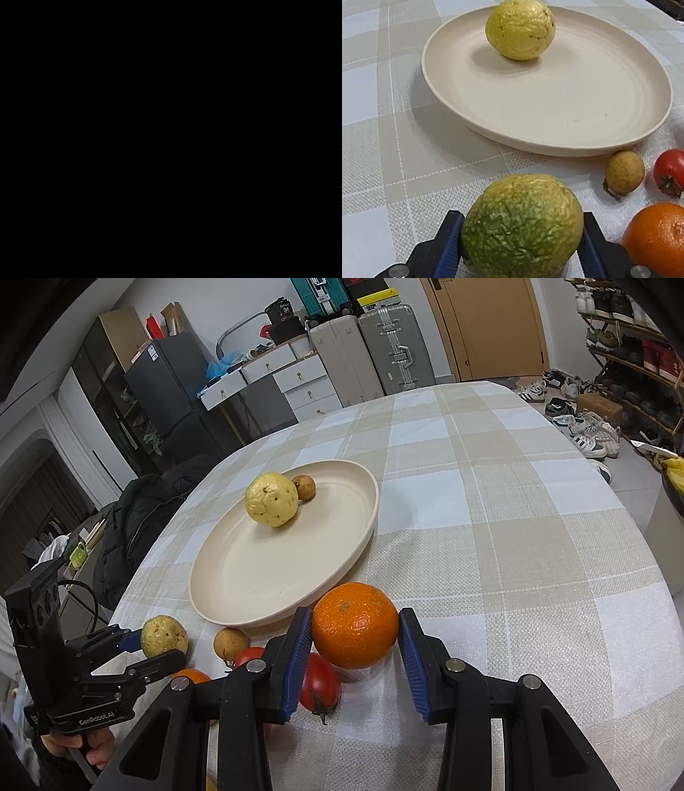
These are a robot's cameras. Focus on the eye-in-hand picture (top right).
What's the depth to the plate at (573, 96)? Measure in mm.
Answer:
203
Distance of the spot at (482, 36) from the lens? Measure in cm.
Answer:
25
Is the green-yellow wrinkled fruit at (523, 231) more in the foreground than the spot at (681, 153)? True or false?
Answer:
True.
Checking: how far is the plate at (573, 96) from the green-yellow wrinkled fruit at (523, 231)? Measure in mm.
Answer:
134
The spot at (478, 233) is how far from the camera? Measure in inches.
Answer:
4
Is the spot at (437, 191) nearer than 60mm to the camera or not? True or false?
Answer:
False.
